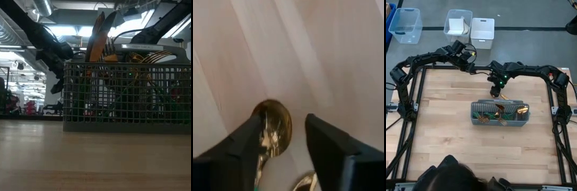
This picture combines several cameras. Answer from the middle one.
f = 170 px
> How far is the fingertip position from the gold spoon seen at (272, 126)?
The gold spoon seen at (272, 126) is 1.0in away.
